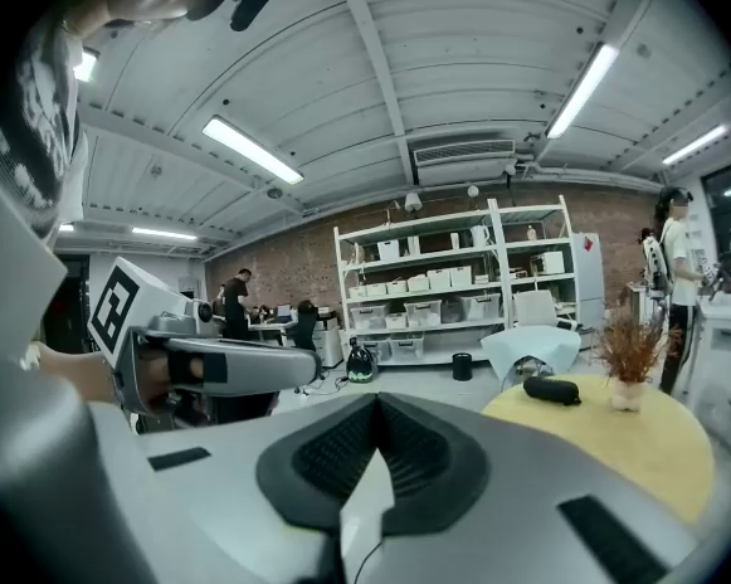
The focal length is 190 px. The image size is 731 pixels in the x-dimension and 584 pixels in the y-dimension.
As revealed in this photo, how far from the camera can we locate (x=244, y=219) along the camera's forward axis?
3.435 metres

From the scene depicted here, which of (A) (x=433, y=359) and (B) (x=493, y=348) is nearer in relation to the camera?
(B) (x=493, y=348)

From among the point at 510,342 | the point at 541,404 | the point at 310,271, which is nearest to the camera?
the point at 541,404

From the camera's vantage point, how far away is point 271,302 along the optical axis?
145.18 inches

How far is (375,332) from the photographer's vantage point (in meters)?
2.301

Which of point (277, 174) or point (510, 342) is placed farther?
point (277, 174)

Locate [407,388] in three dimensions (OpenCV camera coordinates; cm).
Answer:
(43.9, 103.5, 186.7)

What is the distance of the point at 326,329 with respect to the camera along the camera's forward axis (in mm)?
2743

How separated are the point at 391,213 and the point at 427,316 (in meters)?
1.699

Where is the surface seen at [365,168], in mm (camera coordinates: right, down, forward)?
(-16, -1775, 2454)

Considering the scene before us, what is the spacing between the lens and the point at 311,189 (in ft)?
9.344

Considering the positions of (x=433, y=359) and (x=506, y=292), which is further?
(x=433, y=359)

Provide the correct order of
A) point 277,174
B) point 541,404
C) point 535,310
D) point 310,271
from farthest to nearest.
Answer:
1. point 310,271
2. point 277,174
3. point 535,310
4. point 541,404

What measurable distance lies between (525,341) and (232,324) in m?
3.625

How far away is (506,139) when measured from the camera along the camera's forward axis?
153.0 cm

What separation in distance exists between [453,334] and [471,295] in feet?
2.044

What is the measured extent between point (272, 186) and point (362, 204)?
1389 mm

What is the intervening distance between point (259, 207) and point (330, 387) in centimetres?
322.1

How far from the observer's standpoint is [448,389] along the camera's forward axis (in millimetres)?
1691

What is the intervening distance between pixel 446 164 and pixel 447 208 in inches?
26.24

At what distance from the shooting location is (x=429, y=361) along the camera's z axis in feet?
6.902

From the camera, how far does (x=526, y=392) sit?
40.9cm

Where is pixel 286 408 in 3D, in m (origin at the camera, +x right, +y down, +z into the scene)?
(-0.833, 1.195, 1.705)
